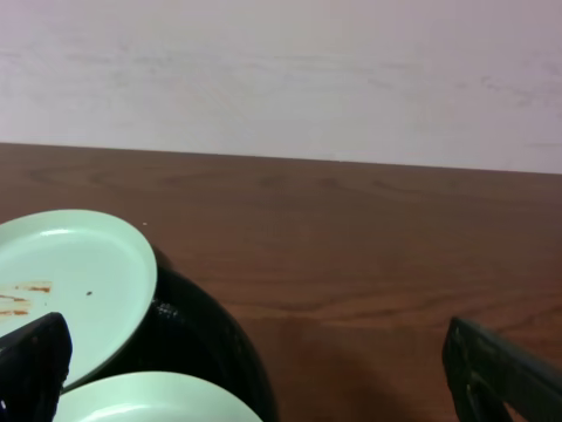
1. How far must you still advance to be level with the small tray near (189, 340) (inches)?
5.9 in
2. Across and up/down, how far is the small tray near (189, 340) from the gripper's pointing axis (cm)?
Left by 4.9 cm, down by 14.0 cm
